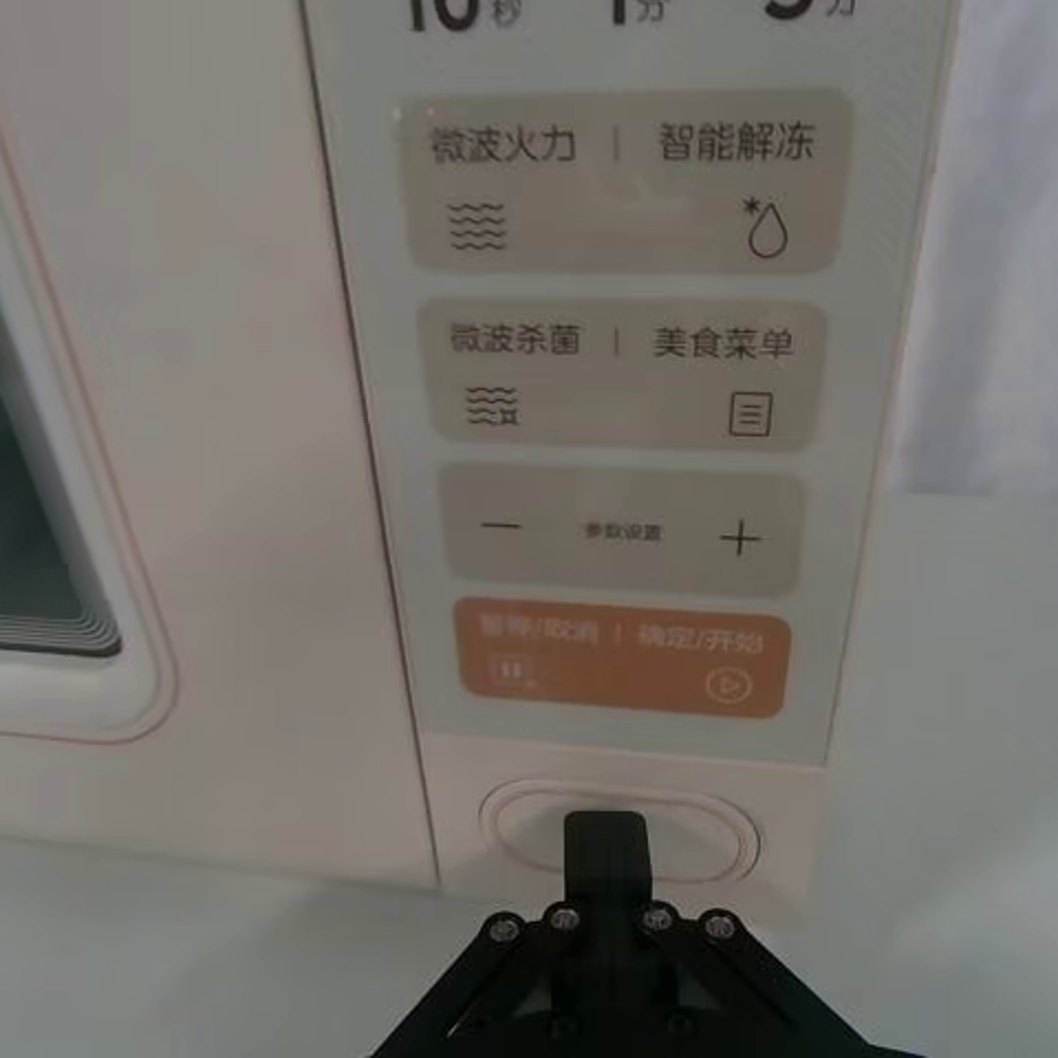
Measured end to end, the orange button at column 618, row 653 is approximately 5.9 cm.
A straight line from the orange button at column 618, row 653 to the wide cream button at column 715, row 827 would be 4.8 cm long.
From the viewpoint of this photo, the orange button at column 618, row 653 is 15.3 cm away.
